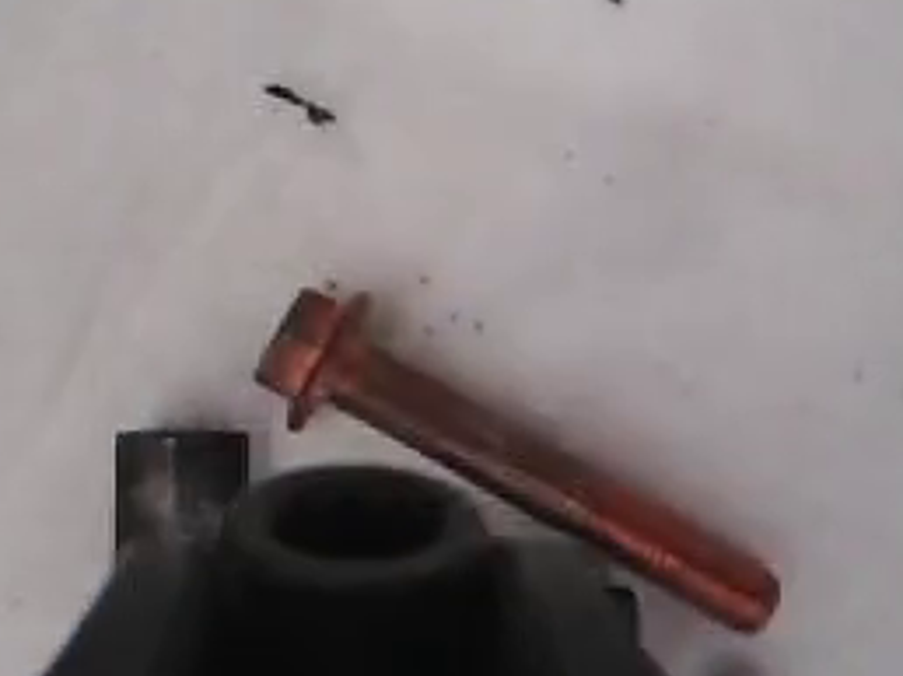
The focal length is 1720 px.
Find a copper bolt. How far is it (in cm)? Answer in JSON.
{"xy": [323, 362], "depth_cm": 23.3}
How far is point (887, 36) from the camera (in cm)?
25.6
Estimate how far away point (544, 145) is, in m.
0.253
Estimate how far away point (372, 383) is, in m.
0.233
